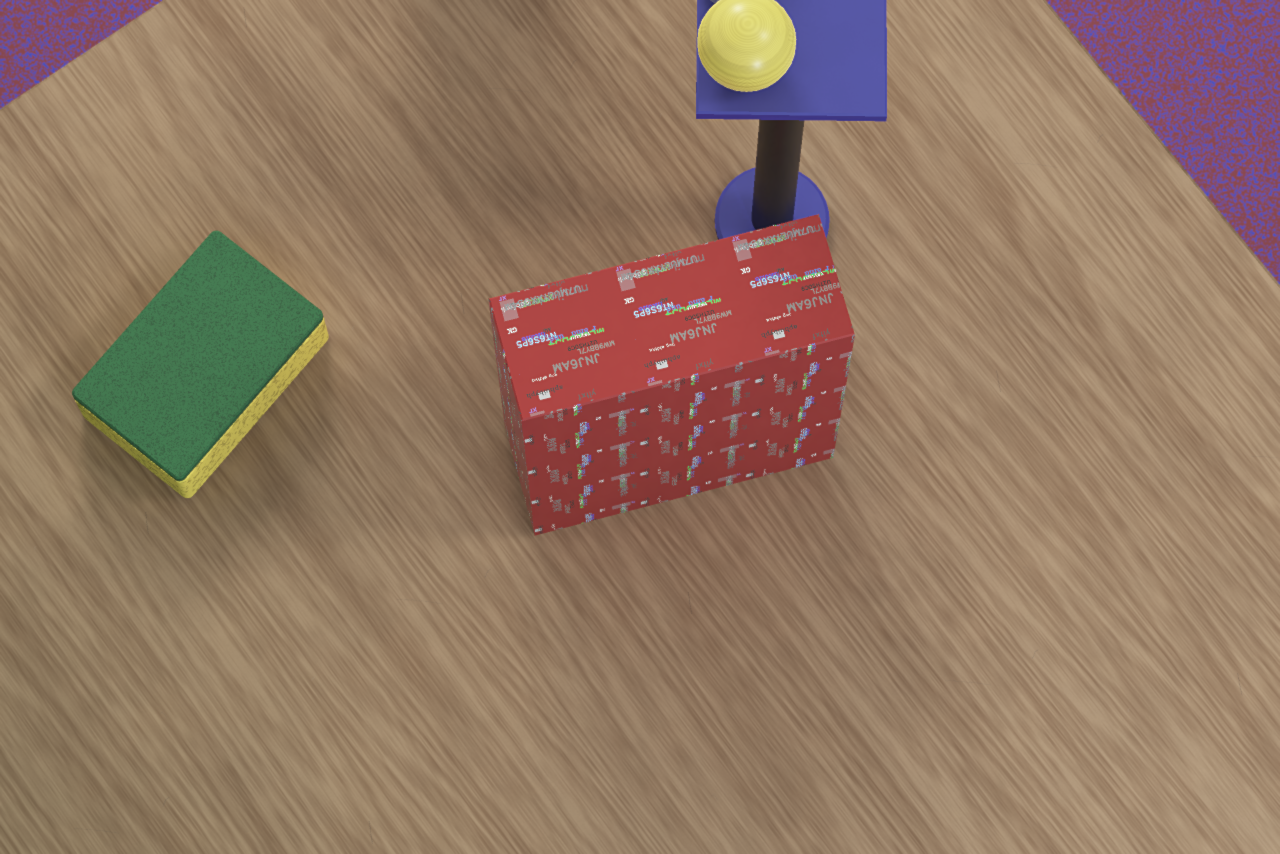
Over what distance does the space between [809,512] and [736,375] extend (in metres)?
0.20

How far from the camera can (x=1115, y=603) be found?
1873 mm

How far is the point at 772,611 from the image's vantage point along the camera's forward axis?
1.87 metres

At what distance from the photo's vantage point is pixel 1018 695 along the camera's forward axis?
6.102ft

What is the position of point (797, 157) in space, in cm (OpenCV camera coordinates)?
(7.6, -13.0, 181.7)

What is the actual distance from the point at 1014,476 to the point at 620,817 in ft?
0.86

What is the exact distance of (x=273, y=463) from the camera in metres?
1.89

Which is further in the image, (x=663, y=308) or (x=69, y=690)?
(x=69, y=690)

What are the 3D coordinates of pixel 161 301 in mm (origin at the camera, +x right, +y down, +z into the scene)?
(-237, -62, 1876)

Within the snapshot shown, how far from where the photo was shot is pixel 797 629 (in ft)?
6.13

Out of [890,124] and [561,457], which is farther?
[890,124]

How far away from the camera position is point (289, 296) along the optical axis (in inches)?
73.87

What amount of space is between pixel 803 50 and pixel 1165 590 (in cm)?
37.9

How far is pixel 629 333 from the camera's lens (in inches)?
66.72

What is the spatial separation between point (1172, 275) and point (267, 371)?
46.0cm

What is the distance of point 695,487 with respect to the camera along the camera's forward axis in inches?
73.85

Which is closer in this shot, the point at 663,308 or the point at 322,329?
the point at 663,308
